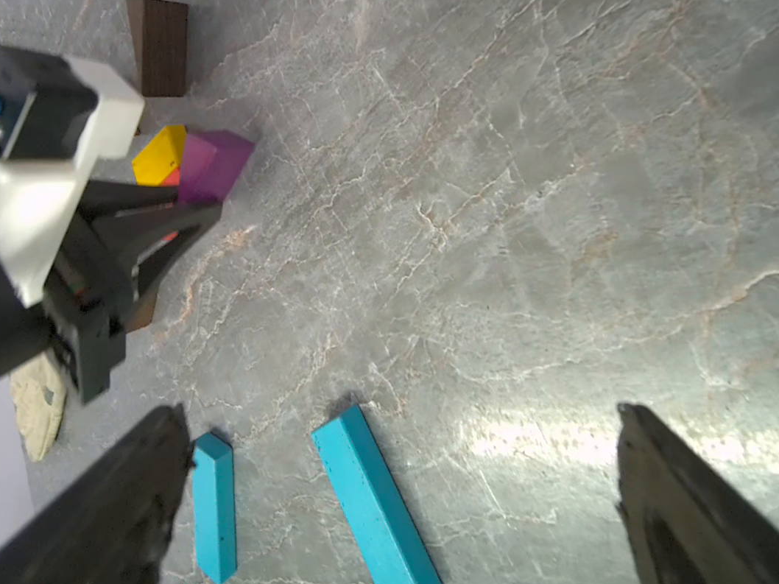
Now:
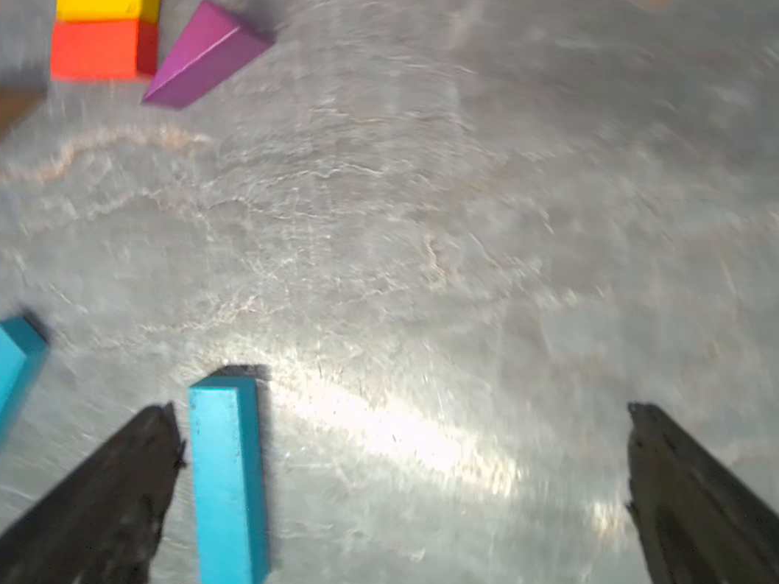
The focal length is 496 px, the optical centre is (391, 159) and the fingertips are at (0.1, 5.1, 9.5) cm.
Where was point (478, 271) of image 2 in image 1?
[467, 211]
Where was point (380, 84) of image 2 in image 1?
[332, 106]
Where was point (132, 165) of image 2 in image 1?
[222, 276]
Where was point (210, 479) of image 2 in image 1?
[354, 508]
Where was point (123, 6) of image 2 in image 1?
[169, 163]
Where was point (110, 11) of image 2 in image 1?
[165, 171]
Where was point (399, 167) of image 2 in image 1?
[372, 162]
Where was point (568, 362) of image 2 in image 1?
[581, 252]
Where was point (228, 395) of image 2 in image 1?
[336, 426]
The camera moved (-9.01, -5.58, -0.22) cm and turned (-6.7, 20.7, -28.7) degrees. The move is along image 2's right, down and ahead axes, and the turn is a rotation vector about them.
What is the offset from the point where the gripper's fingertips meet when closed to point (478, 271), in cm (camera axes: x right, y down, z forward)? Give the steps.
Same point in image 1: (467, 211)
Lens distortion: small
Without the rotation = (467, 211) rotated by (6.7, -20.7, 28.7) degrees = (273, 141)
Disparity in x = 273 - 478 = -205 px
Pixels from centre = 273 - 391 = -118 px
Depth = (focal length * move right - pixels from centre * move ahead) / disparity = (496 * (-9.01) - (-118) * (-0.22)) / (-205) = (-4468.96 - 25.96) / (-205) = -4494.92 / (-205) = 21.9 cm
Right of the camera ~ 3.9 cm
Down from the camera ~ 4.6 cm
Offset = (right, down, depth) - fingertips = (3.9, 4.6, 21.9) - (0.1, 5.1, 9.5) = (3.8, -0.5, 12.4) cm
Between the fingers? no
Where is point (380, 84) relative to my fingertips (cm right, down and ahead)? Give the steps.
Same point in image 1: (332, 106)
Lens distortion: small
Without the rotation = (332, 106) rotated by (6.7, -20.7, 28.7) degrees = (192, -34)
Disparity in x = 192 - 380 = -188 px
Pixels from centre = 192 - 391 = -199 px
Depth = (focal length * move right - pixels from centre * move ahead) / disparity = (496 * (-9.01) - (-199) * (-0.22)) / (-188) = (-4468.96 - 43.78) / (-188) = -4512.74 / (-188) = 24.0 cm
Right of the camera ~ -0.5 cm
Down from the camera ~ -3.4 cm
Offset = (right, down, depth) - fingertips = (-0.5, -3.4, 24.0) - (0.1, 5.1, 9.5) = (-0.6, -8.5, 14.5) cm
Between the fingers? no
